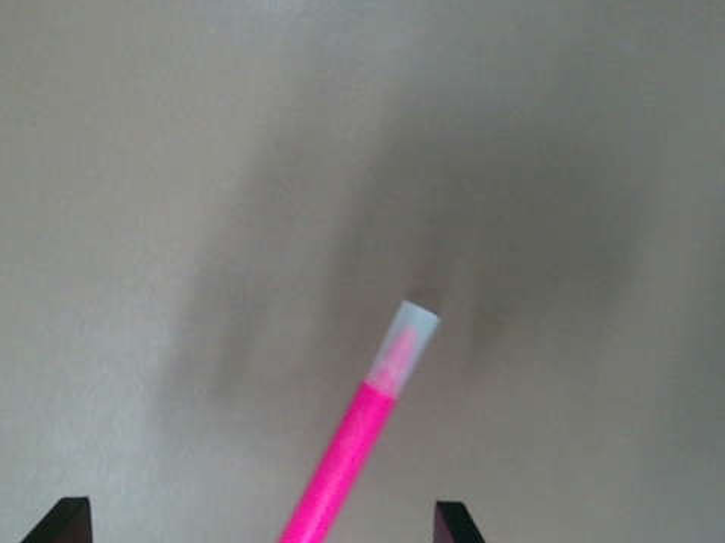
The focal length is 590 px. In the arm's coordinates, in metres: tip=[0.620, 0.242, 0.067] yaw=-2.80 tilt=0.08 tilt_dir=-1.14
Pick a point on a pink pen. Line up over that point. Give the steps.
Pink pen: at (349, 460)
Going straight down, the gripper lands at: (280, 444)
Error right in the picture ≈ 0.028 m
Error up in the picture ≈ -0.006 m
Picture right, in the arm's axes = (cos(yaw), sin(yaw)) = (cos(-2.80), sin(-2.80)) = (-0.942, -0.335)
Picture up, in the arm's axes = (-sin(yaw), cos(yaw)) = (0.335, -0.942)
Move = error right × picture right + error up × picture up = 0.028 × (-0.942, -0.335) + (-0.006) × (0.335, -0.942) = (-0.028, -0.004) m
Target = tip + move = (0.620, 0.242) + (-0.028, -0.004) = (0.592, 0.238) m
Distance to move = √((-0.028)² + (-0.004)²) = 0.028 m
Lined up already (within 0.02 m)? 0.028 ≥ 0.02, so no
